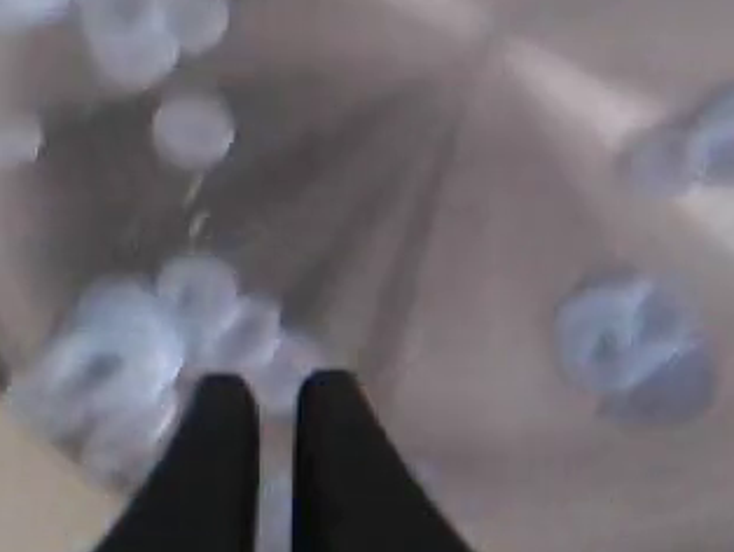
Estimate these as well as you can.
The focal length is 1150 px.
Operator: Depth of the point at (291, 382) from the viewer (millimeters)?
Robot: Somewhere near 209 millimeters.
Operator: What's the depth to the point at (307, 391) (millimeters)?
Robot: I'd estimate 113 millimeters.
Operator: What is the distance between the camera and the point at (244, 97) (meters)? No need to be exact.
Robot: The point at (244, 97) sits about 0.20 meters away.
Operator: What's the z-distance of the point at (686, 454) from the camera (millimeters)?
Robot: Its depth is about 208 millimeters.
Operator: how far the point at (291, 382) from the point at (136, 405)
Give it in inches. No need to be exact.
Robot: Around 1 inch, point to point.
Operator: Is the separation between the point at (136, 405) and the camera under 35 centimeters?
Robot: yes
